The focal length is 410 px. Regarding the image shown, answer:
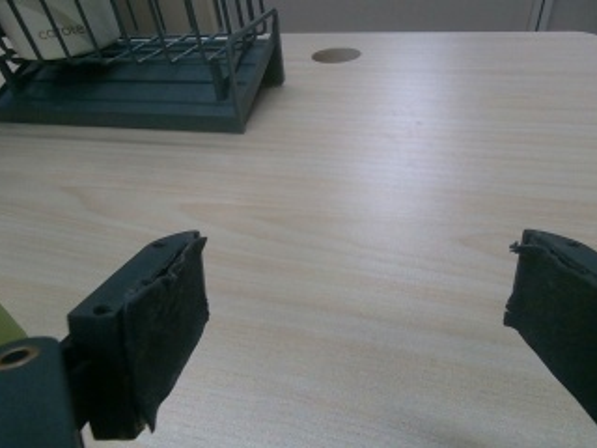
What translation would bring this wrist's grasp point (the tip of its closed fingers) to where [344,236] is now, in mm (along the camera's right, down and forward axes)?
(7, -1, 81)

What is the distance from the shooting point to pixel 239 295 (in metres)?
0.171

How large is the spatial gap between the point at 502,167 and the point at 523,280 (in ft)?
0.518

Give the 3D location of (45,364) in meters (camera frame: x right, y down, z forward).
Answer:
(-0.034, 0.019, 0.057)

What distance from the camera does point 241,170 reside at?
9.81 inches

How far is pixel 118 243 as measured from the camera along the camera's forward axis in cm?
20.7

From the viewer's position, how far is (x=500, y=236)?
181mm

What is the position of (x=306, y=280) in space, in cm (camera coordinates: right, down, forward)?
(0.4, 2.4, 17.3)

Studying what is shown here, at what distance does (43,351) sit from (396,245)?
0.148 m

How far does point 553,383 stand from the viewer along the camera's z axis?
4.95 inches

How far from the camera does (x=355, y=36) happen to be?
0.460 m

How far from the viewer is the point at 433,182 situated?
0.219 meters

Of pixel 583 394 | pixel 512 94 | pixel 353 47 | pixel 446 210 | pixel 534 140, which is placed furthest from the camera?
pixel 353 47

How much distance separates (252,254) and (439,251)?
0.085m

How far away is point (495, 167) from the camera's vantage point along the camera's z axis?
225mm

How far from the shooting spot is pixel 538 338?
8.4cm

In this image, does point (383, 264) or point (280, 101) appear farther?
point (280, 101)

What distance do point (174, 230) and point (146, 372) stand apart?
0.147m

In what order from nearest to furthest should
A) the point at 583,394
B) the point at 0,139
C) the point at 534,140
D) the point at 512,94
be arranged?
1. the point at 583,394
2. the point at 534,140
3. the point at 512,94
4. the point at 0,139

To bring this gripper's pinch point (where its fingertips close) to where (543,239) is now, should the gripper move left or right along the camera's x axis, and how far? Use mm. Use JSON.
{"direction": "right", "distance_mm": 37}

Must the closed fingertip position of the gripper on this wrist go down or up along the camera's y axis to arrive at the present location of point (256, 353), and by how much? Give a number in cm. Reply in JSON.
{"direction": "down", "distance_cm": 4.0}

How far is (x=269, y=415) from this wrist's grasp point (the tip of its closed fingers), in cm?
6.2

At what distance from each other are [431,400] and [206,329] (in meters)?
0.086

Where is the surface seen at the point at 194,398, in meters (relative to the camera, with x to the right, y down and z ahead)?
(-0.034, 0.058, 0.137)

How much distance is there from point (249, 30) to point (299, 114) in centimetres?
6.7

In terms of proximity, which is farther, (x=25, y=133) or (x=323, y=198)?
(x=25, y=133)

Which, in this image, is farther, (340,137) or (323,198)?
(340,137)
